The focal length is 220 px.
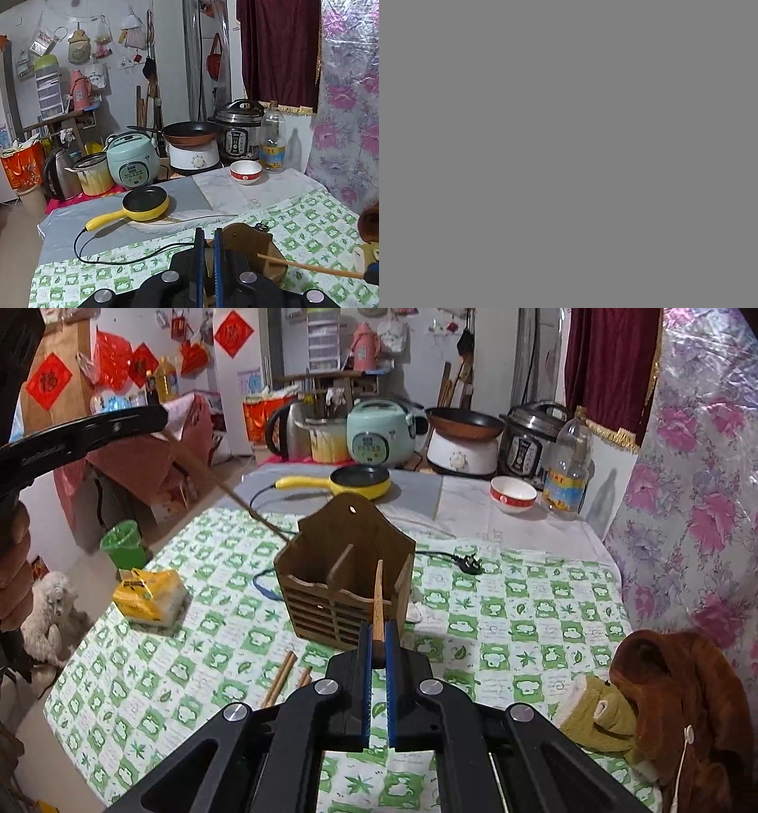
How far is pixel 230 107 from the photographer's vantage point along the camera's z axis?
100.1 cm

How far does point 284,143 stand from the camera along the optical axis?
79.7cm

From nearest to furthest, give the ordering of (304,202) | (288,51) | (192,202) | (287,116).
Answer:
(304,202) < (192,202) < (288,51) < (287,116)

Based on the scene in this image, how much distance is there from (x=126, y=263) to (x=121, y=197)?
336 millimetres

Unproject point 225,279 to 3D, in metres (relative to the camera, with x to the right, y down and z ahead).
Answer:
(0.014, 0.051, 0.076)

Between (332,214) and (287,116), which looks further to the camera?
(287,116)

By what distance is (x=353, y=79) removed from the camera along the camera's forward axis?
51.1 cm

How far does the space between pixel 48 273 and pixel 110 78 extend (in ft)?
6.737

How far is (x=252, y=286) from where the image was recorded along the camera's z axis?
2.66 inches

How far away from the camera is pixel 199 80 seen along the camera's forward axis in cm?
210.4

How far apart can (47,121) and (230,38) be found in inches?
64.49

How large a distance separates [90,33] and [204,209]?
2.164 metres

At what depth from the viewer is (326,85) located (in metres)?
0.614

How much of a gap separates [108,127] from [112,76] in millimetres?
557

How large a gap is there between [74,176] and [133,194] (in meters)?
0.359

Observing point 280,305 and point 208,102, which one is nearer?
point 280,305

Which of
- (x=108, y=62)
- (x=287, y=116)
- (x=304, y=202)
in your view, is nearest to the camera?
(x=304, y=202)

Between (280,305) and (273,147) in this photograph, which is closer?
(280,305)

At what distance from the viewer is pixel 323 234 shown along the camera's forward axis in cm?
47.2

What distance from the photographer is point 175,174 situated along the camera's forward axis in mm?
919

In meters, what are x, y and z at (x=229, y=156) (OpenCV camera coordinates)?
(0.177, 0.009, 0.961)

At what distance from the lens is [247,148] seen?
0.932 meters

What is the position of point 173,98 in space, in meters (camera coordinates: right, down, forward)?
(-0.169, -0.588, 2.226)
